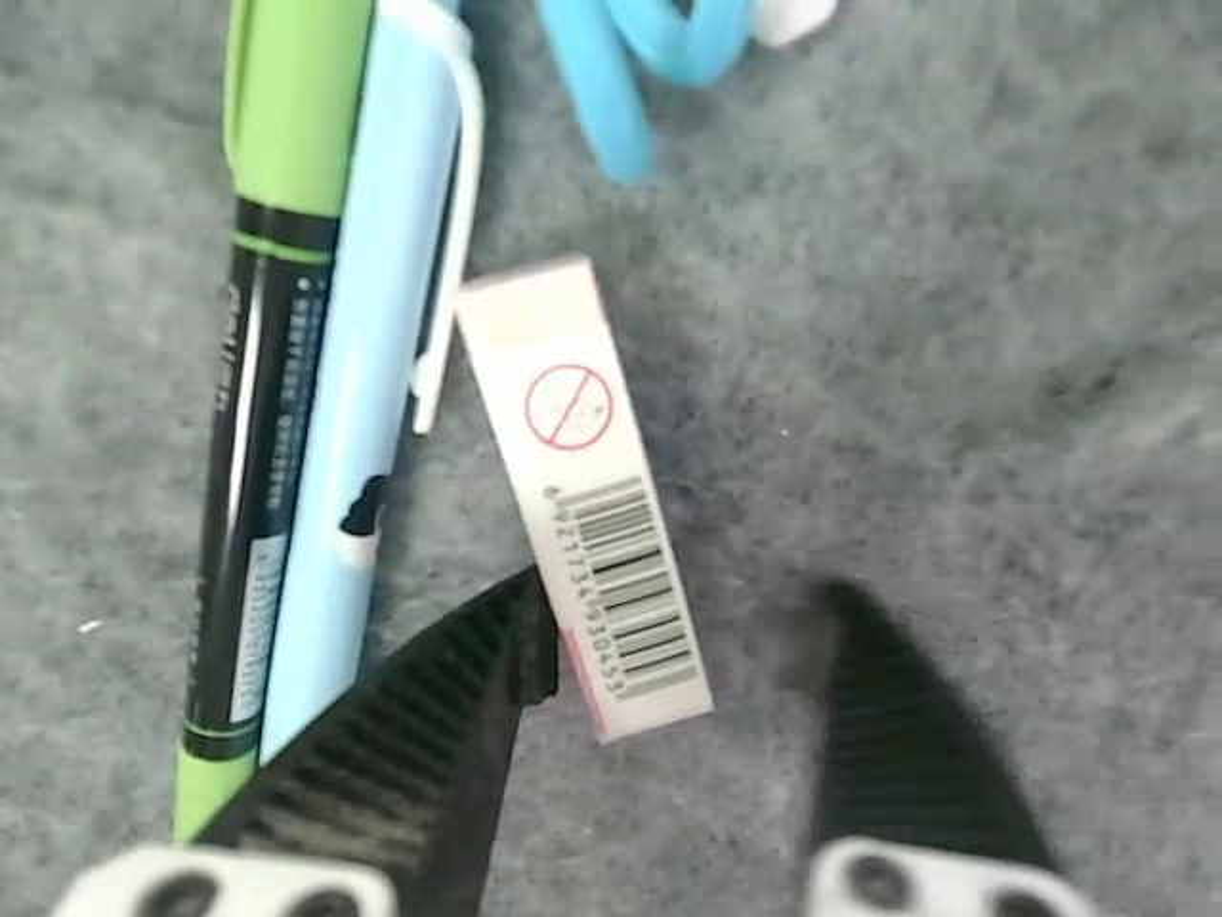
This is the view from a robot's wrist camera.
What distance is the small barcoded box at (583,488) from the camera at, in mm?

108 millimeters

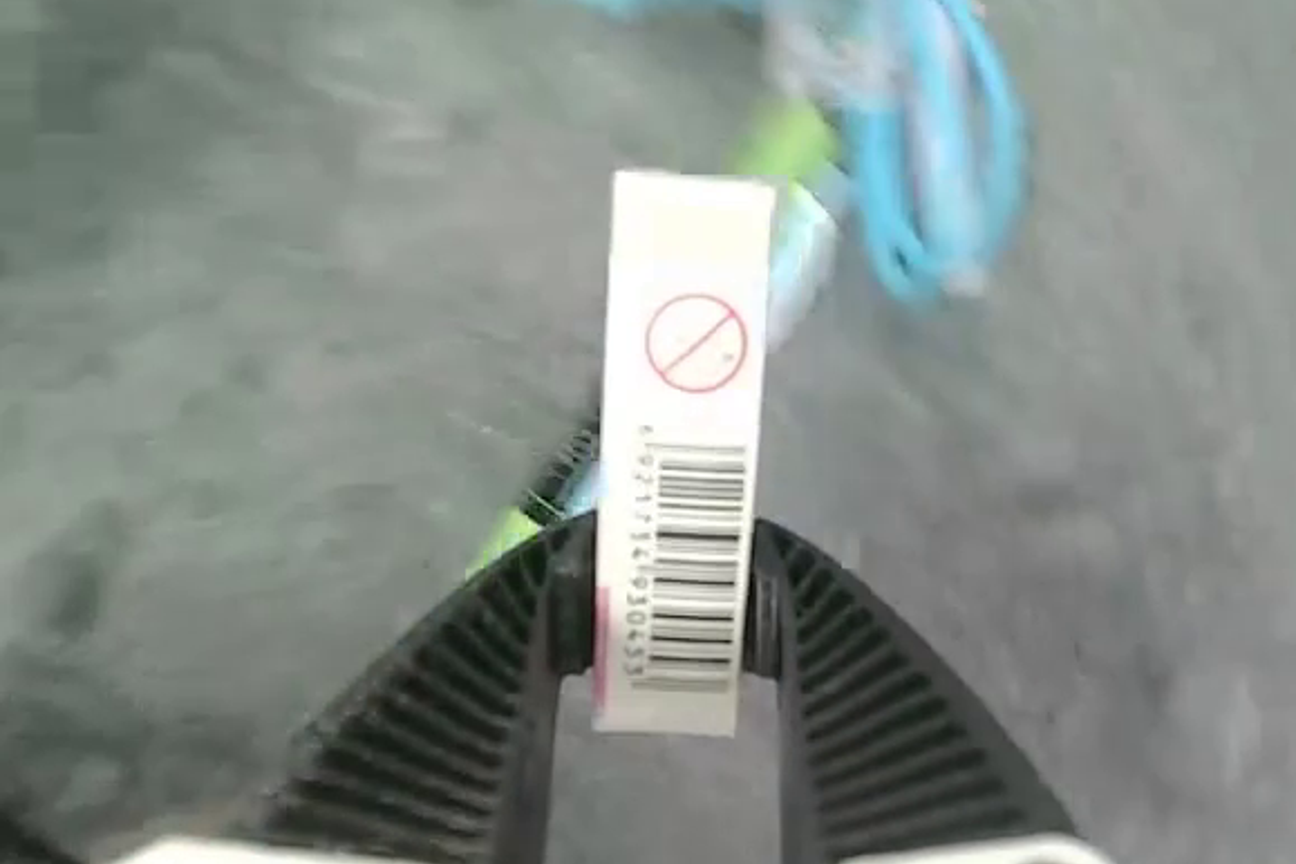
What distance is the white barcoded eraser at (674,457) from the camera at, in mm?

116 millimeters

